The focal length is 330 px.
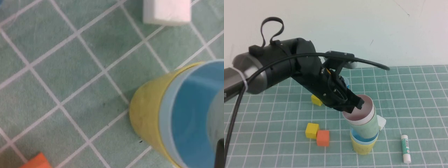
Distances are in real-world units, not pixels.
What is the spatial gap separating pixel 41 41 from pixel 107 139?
0.105 m

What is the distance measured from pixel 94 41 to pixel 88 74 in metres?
0.031

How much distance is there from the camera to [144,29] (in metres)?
0.315

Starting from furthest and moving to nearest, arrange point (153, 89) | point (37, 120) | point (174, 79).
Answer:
point (37, 120), point (153, 89), point (174, 79)

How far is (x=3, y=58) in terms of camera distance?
0.282 metres

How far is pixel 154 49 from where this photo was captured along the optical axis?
0.316m

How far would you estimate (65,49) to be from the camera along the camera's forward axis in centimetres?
29.4

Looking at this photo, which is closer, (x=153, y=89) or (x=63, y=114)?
(x=153, y=89)

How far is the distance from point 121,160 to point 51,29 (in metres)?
0.133

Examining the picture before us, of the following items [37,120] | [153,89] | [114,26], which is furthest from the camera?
[114,26]

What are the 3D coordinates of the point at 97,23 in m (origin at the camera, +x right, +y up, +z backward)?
(-0.013, 0.056, -0.303)

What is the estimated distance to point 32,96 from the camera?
28.3 cm

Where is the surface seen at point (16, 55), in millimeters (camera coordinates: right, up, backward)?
(-82, 24, -285)

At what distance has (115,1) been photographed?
309 mm

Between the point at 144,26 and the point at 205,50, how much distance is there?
6.9 centimetres

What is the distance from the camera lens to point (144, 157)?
0.305 meters

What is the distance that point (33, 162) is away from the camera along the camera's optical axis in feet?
0.854

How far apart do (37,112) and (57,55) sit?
52 mm

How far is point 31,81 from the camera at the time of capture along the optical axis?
0.286 metres

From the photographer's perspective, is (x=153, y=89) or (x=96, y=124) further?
(x=96, y=124)

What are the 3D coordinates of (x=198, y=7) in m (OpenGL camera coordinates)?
(0.087, 0.078, -0.332)

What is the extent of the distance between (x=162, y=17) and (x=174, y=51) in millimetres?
48
